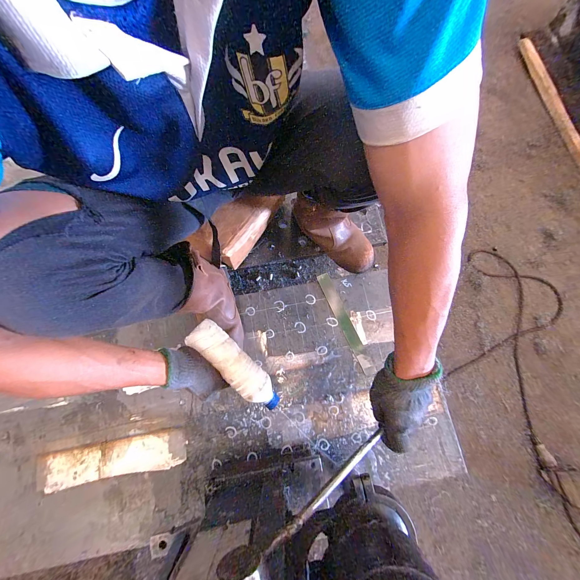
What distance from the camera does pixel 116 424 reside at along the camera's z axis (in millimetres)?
574

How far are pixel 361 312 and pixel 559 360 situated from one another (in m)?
1.48

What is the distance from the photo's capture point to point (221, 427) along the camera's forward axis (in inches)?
22.55

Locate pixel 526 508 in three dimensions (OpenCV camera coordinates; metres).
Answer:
(1.127, 1.042, 1.184)

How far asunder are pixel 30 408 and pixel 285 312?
62.7 cm

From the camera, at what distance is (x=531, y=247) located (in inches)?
57.24

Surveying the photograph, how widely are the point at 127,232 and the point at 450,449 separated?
75.6cm

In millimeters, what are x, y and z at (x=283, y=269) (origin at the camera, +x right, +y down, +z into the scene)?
(-25, -86, 1036)

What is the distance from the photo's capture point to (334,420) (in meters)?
0.58

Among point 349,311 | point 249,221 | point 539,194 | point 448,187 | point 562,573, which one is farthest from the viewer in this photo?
point 539,194

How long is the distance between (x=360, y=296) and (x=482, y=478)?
1.31m

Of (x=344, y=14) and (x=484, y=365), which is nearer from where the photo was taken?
(x=344, y=14)

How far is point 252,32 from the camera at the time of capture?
0.17 meters

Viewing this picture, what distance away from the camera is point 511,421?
1.25 metres

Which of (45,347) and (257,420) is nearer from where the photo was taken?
(45,347)

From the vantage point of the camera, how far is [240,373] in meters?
0.47

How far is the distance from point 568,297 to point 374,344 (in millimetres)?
1596

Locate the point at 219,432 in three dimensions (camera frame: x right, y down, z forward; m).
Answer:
(-0.162, 0.327, 0.571)

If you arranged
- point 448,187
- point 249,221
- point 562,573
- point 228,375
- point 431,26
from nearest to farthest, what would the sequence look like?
1. point 431,26
2. point 448,187
3. point 228,375
4. point 249,221
5. point 562,573

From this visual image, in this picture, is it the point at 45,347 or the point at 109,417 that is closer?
the point at 45,347

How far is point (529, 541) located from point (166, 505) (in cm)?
169.6

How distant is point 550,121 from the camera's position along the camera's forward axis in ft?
5.26

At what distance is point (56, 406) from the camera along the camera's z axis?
1.890 ft
